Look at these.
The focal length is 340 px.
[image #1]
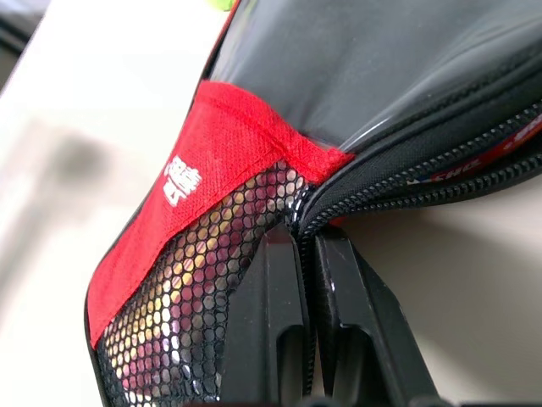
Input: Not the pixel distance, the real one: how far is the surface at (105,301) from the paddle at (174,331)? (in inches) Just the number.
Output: 2.0
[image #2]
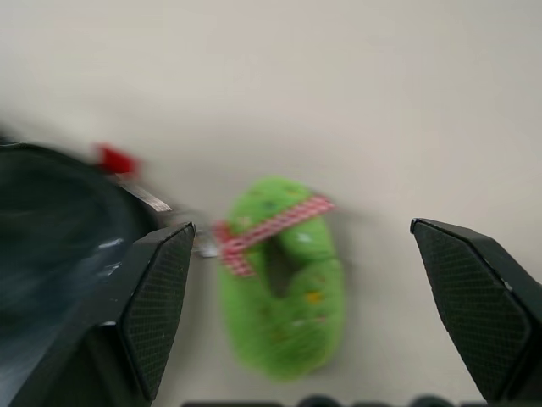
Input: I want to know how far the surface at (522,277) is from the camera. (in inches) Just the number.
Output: 2.6
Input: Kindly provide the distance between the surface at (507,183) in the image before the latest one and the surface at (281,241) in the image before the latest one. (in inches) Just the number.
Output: 2.5
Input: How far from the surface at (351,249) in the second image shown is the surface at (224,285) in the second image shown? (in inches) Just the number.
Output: 2.4
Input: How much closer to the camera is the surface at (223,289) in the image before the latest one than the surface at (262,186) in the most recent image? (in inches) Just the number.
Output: 2.3
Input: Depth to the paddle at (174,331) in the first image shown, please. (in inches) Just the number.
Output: 4.2
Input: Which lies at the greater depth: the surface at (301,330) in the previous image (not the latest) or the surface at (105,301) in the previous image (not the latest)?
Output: surface at (105,301) in the previous image (not the latest)
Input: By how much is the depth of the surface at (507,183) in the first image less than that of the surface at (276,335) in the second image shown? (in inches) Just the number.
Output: 1.6
